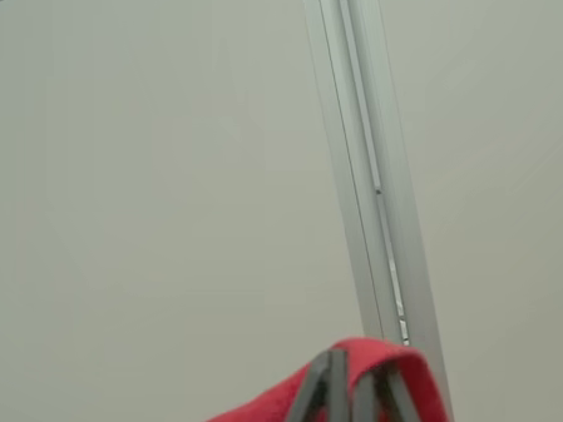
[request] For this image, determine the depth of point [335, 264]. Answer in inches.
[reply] 24.2 inches
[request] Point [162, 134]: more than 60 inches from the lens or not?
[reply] no
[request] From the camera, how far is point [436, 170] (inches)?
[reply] 23.7 inches
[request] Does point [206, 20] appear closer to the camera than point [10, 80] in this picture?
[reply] yes
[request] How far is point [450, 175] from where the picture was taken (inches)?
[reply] 23.4 inches
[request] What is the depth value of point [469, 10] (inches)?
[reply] 23.7 inches
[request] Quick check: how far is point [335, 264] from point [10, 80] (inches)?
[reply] 18.6 inches
